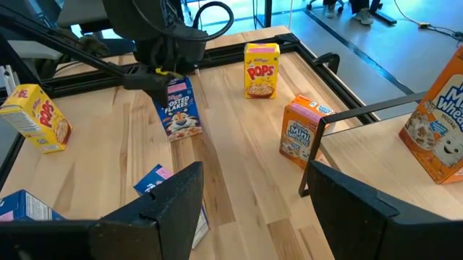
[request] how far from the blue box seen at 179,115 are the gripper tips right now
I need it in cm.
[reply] 36.9
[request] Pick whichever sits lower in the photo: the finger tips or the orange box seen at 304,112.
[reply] the finger tips
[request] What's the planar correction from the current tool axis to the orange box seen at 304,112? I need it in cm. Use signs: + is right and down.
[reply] 9.4, 4.4
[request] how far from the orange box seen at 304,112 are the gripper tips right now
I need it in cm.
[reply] 27.1
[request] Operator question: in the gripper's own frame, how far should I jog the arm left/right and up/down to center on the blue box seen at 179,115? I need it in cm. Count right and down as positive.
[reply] -12.2, 7.7
